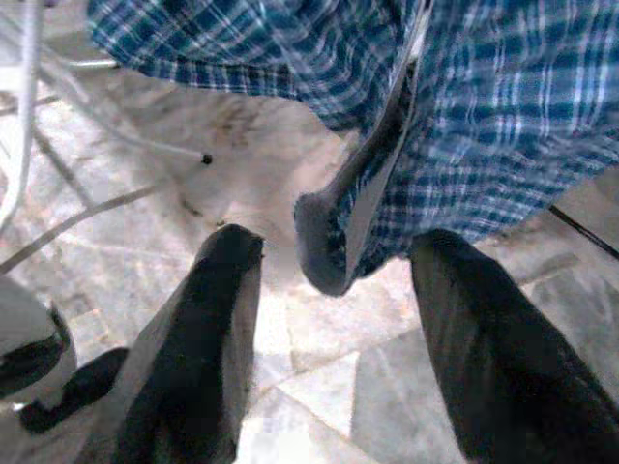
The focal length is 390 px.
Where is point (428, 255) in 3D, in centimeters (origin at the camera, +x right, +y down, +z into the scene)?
(2.7, 0.6, 9.0)

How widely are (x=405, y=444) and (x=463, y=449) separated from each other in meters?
0.75

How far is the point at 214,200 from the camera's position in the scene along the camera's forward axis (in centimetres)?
91.4

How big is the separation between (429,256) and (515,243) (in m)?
1.03

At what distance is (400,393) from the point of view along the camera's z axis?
75.2 cm

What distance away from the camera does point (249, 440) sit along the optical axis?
0.68 metres

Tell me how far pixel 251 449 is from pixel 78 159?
2.448 ft

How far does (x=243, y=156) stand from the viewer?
1.01m

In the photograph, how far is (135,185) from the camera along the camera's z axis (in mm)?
904

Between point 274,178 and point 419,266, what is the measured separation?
904mm

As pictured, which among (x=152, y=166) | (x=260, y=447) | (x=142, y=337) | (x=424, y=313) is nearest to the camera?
(x=142, y=337)

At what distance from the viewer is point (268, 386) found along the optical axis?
0.73m

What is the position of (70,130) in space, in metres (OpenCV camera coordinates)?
(-0.598, -0.247, 0.965)

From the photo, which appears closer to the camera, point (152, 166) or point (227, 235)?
point (227, 235)

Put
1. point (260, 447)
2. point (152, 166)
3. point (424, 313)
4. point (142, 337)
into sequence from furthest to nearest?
1. point (152, 166)
2. point (260, 447)
3. point (424, 313)
4. point (142, 337)

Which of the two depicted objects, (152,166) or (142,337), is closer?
(142,337)

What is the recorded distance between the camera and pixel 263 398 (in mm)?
718

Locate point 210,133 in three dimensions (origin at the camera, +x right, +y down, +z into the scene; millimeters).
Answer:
(-265, -252, 1032)

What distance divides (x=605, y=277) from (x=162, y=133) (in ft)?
3.90

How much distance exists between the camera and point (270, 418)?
27.71 inches

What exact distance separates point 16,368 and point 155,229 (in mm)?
511

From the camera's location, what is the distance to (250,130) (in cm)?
106.4

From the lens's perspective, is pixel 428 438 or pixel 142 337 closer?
pixel 142 337
